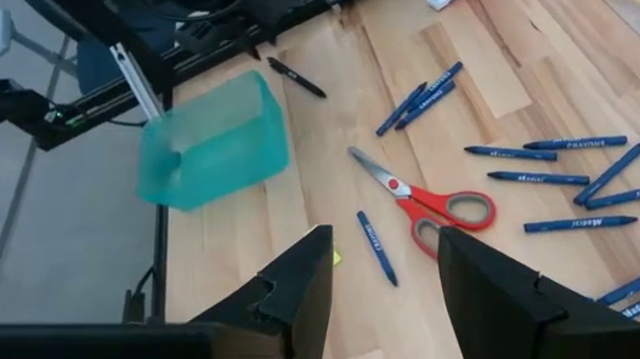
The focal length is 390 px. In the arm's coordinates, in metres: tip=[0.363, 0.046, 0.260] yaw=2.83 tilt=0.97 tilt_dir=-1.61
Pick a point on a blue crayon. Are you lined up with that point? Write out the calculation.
Blue crayon: pixel (638, 148)
Going straight down, the gripper lands at: (484, 357)
Gap right in the image ≈ 0.162 m
Gap up in the image ≈ 0.162 m
Image right, in the arm's axes = (cos(yaw), sin(yaw)) = (cos(2.83), sin(2.83)) = (-0.952, 0.307)
Image up, in the arm's axes = (-sin(yaw), cos(yaw)) = (-0.307, -0.952)
Move = gap right · image right + gap up · image up = 0.162 · (-0.952, 0.307) + 0.162 · (-0.307, -0.952) = (-0.204, -0.104) m
Target = tip + move = (0.363, 0.046) + (-0.204, -0.104) = (0.159, -0.058) m
Distance to move = √((-0.204)² + (-0.104)²) = 0.229 m
Lined up (within 0.02 m)? 0.229 ≥ 0.02, so no
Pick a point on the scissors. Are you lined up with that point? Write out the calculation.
Scissors: pixel (417, 200)
Going straight down, the gripper lands at: (484, 357)
Gap right in the image ≈ -0.041 m
Gap up in the image ≈ 0.149 m
Image right, in the arm's axes = (cos(yaw), sin(yaw)) = (cos(2.83), sin(2.83)) = (-0.952, 0.307)
Image up, in the arm's axes = (-sin(yaw), cos(yaw)) = (-0.307, -0.952)
Move = gap right · image right + gap up · image up = -0.041 · (-0.952, 0.307) + 0.149 · (-0.307, -0.952) = (-0.007, -0.154) m
Target = tip + move = (0.363, 0.046) + (-0.007, -0.154) = (0.356, -0.108) m
Distance to move = √((-0.007)² + (-0.154)²) = 0.154 m
Lined up (within 0.02 m)? 0.154 ≥ 0.02, so no
